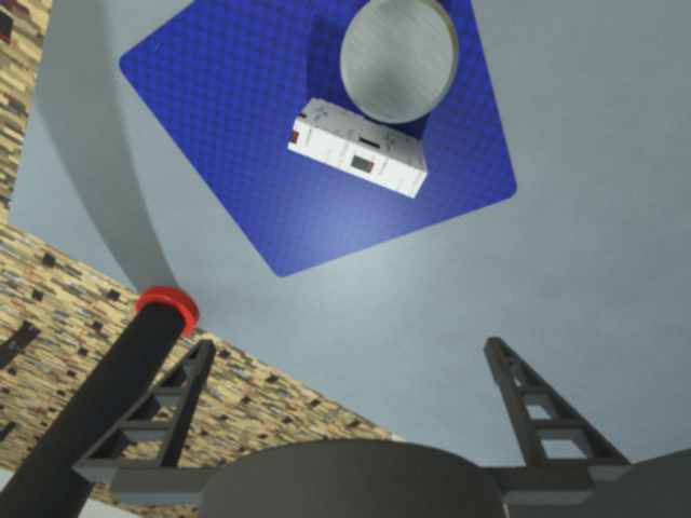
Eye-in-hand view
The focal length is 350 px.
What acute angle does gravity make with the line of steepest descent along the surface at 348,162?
~90 deg
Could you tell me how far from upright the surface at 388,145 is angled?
~0 deg
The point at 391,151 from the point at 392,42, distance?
~94 millimeters
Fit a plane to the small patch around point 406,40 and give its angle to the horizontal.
~0 deg
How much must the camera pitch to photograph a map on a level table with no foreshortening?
~37 deg
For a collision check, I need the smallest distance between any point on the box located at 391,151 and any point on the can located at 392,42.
~30 millimeters
